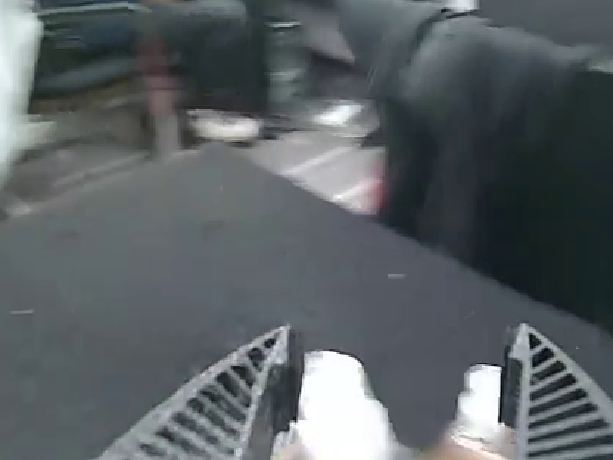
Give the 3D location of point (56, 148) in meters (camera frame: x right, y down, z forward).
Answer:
(-0.783, -0.258, 2.176)

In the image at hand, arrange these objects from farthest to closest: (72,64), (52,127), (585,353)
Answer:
(52,127) > (72,64) > (585,353)

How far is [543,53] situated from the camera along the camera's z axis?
65.5 cm

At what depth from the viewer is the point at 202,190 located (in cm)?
70.2

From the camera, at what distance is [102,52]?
1.83 m

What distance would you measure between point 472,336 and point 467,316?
23 millimetres

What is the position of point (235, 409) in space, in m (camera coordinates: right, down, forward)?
(-0.011, 0.028, 0.105)

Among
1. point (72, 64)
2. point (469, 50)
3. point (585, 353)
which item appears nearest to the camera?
point (585, 353)

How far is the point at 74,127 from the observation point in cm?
228.7

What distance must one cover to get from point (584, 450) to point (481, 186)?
68.6cm

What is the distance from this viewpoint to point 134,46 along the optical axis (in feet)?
6.13

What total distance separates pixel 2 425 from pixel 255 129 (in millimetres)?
1775

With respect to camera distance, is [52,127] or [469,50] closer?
[469,50]

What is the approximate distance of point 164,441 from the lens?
9.7cm

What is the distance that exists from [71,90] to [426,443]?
1.62 m

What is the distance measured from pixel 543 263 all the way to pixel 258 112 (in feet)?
5.36

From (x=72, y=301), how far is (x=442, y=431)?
32.0 cm

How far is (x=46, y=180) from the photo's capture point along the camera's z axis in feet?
6.62

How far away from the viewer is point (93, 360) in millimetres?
523

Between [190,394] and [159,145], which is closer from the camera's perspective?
[190,394]

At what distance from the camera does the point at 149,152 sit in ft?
7.00

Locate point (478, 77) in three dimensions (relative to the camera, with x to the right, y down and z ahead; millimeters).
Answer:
(179, -160, 686)

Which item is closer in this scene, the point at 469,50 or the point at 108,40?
the point at 469,50
